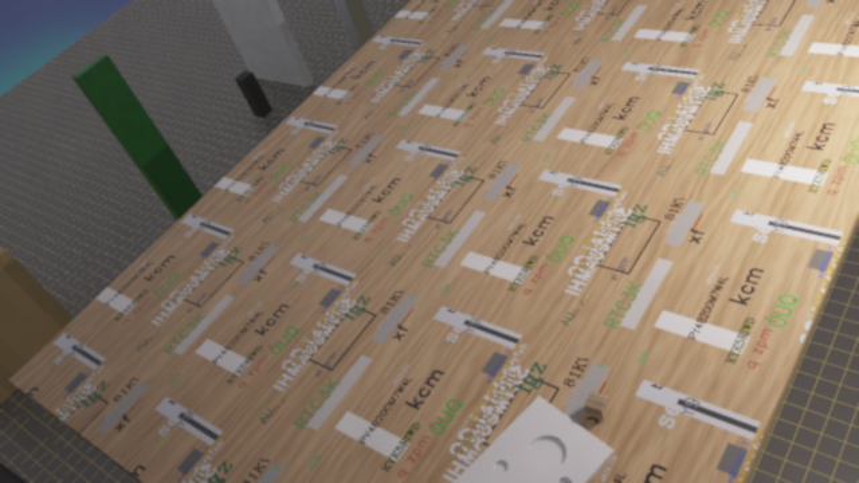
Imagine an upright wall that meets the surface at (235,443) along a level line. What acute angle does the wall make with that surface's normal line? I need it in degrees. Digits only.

0

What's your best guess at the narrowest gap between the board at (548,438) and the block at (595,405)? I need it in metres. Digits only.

0.02

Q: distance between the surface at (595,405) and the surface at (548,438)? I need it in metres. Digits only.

0.07

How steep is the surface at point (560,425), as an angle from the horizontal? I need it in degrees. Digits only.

0

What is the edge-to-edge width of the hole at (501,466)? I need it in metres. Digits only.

0.02

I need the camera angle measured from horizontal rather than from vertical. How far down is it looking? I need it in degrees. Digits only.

42

